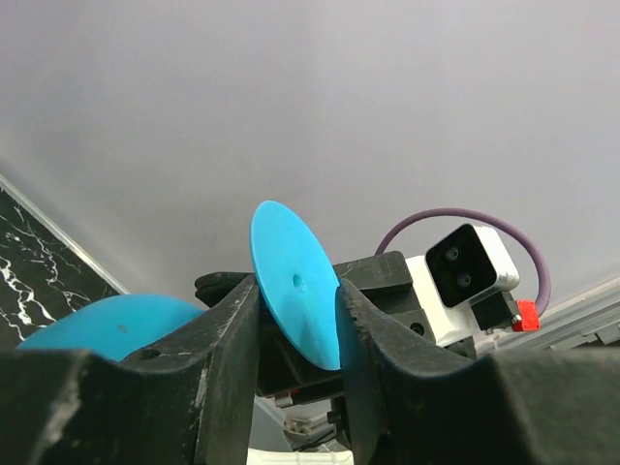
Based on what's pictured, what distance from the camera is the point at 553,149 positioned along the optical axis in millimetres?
496

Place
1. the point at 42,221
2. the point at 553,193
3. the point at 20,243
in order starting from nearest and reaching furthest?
the point at 553,193
the point at 20,243
the point at 42,221

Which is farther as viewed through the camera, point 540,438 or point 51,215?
point 51,215

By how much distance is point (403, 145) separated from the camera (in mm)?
515

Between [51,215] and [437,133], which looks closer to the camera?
[437,133]

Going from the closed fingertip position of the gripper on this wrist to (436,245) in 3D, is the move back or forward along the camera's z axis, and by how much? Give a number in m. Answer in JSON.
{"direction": "forward", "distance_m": 0.092}

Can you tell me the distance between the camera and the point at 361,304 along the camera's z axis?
4.36 inches

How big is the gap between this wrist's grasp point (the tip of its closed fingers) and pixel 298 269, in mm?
14

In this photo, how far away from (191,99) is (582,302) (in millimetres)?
675

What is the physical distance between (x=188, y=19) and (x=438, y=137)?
360 mm

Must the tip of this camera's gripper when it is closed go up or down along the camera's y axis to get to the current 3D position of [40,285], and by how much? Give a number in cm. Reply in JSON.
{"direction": "down", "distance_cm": 5.5}

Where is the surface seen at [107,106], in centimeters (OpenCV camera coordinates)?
(-29.1, -19.1, 55.7)

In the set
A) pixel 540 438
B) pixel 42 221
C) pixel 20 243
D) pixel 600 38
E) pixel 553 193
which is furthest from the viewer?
pixel 42 221

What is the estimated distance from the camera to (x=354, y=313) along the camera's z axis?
104 mm

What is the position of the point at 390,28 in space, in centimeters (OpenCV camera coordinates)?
(10.5, -24.6, 44.8)

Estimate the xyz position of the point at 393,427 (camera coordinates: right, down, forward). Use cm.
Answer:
(1.5, 3.1, 6.0)

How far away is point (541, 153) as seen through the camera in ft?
1.642

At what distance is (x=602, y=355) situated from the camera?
0.109ft

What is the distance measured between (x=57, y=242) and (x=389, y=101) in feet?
1.846

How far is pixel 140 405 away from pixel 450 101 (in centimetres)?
51.6

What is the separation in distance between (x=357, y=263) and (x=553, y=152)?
431 millimetres

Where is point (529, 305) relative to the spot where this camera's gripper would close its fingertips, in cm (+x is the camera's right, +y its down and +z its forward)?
(13.6, 2.3, 7.4)

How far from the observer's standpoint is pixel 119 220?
2.118ft

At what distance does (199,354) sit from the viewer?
0.073 m

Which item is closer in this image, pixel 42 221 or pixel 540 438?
pixel 540 438

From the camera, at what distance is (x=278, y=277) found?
144 mm

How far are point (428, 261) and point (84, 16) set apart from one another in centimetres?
55.6
